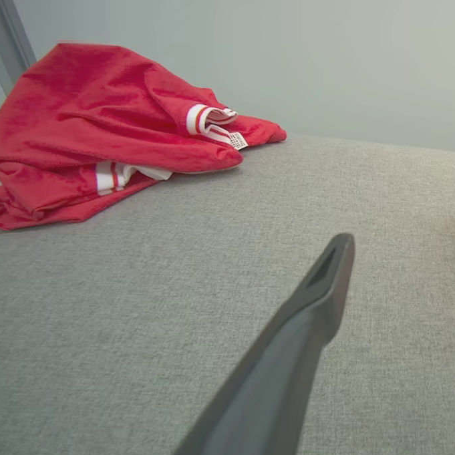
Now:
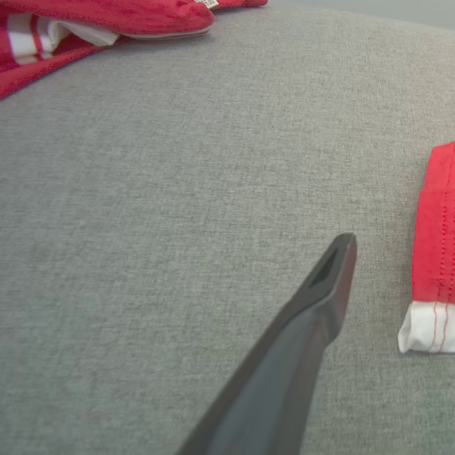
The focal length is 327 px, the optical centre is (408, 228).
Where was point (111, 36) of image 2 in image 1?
[167, 173]
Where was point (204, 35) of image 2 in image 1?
[235, 169]
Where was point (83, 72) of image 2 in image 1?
[144, 200]
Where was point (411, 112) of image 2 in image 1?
[384, 225]
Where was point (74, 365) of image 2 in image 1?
[119, 418]
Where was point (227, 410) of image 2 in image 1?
on the gripper
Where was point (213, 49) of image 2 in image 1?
[241, 180]
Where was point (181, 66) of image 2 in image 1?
[216, 194]
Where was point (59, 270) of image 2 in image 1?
[116, 349]
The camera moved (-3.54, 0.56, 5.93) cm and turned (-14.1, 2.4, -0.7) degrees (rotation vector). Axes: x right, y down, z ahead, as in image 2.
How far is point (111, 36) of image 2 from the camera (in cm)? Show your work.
Same point in image 1: (167, 173)
Lens distortion: too large to triangulate
Depth by eye ≈ 20.5 cm
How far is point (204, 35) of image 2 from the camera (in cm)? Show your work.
Same point in image 1: (235, 169)
Lens distortion: too large to triangulate
Depth by eye ≈ 24.5 cm
